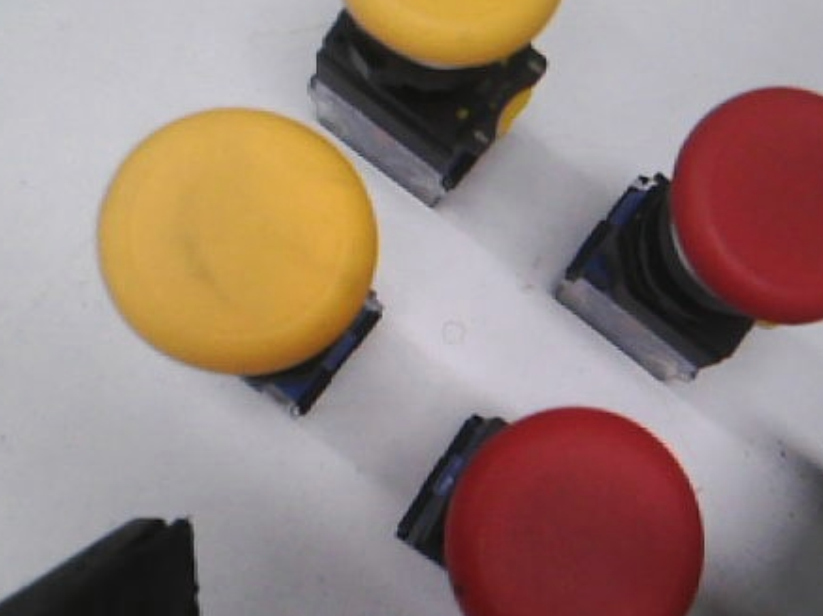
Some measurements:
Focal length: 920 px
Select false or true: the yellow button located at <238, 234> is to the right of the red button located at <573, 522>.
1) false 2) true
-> 1
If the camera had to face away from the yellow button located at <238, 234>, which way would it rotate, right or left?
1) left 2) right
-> 2
